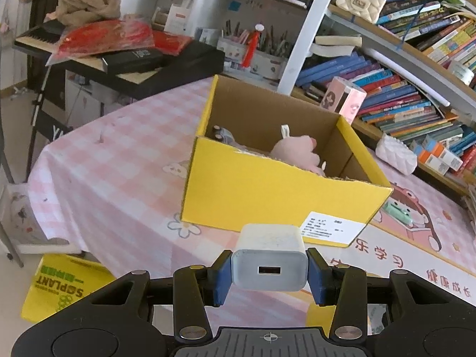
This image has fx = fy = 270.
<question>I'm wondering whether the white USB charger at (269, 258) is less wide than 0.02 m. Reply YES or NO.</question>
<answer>NO</answer>
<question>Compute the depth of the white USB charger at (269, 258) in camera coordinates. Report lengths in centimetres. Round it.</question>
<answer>13 cm</answer>
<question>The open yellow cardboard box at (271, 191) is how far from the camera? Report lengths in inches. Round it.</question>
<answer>11 in</answer>
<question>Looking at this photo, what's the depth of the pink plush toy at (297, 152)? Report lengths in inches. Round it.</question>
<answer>15 in</answer>
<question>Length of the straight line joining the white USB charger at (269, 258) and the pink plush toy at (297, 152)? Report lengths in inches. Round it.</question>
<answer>11 in</answer>
